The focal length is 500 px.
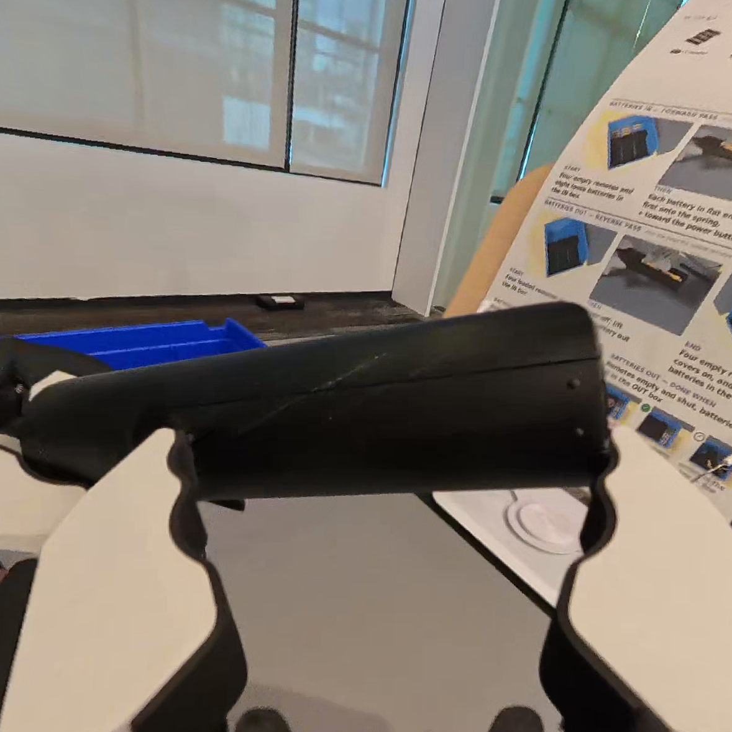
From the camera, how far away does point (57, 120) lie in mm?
2577

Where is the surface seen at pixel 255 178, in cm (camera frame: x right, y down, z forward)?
(-61.3, -100.8, 311.5)

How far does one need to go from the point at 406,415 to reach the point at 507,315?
0.111ft

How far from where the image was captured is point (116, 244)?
2822mm

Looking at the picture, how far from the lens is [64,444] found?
0.161 m

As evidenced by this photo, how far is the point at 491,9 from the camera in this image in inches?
122.33

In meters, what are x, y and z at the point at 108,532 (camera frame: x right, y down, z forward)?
(-0.045, 0.031, 0.088)

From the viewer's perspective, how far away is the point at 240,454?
0.137 m

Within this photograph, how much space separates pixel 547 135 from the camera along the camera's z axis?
4.386 meters

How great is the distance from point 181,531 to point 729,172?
1.483 ft

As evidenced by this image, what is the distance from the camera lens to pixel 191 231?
3008mm

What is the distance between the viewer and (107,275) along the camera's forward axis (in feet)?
9.311

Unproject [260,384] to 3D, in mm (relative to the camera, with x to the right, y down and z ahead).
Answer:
(-28, 7, 137)

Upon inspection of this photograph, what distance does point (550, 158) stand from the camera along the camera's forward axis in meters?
4.525
